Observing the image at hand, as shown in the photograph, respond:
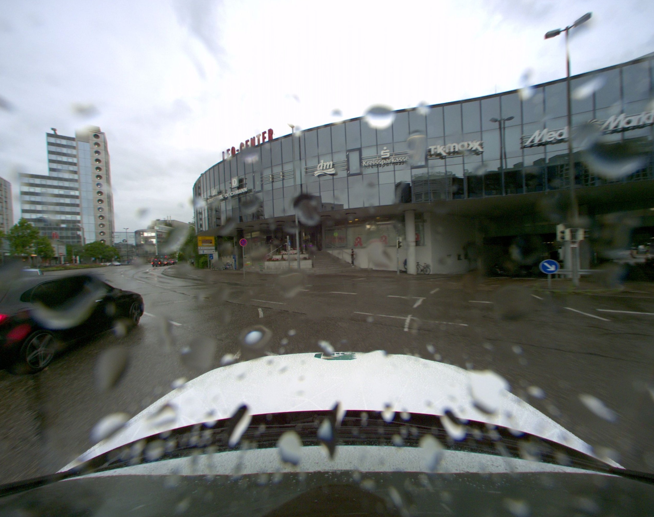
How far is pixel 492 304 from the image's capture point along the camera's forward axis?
25.4 feet

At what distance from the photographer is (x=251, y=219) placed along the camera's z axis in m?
20.1

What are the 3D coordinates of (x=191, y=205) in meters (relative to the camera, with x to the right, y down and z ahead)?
(-20.98, -8.02, 39.24)

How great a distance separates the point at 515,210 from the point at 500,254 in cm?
1449

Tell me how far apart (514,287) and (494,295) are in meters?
3.15

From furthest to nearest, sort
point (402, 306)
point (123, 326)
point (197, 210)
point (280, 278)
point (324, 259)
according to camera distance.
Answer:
point (197, 210) → point (324, 259) → point (280, 278) → point (402, 306) → point (123, 326)

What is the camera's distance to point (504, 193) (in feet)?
55.4

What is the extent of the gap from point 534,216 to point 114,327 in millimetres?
34270

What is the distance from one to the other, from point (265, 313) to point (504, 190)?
17873mm

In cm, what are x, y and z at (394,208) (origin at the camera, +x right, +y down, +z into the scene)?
(547, -396, 2021)

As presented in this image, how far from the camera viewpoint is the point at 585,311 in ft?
20.8

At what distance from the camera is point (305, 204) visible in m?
21.3

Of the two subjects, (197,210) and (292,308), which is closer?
(292,308)

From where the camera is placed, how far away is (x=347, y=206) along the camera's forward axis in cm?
1987

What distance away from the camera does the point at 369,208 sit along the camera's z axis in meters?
19.5

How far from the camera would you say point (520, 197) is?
17.5 meters

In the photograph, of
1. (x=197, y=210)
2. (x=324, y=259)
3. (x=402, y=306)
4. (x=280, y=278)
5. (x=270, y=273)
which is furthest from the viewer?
(x=197, y=210)

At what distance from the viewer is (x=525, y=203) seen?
20199 millimetres

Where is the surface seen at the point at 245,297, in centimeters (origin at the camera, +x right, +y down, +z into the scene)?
(-360, 169, 1118)

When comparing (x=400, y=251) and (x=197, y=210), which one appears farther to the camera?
(x=197, y=210)

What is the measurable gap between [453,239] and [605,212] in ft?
41.9

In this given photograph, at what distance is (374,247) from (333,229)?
6485 millimetres

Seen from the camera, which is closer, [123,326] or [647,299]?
[123,326]
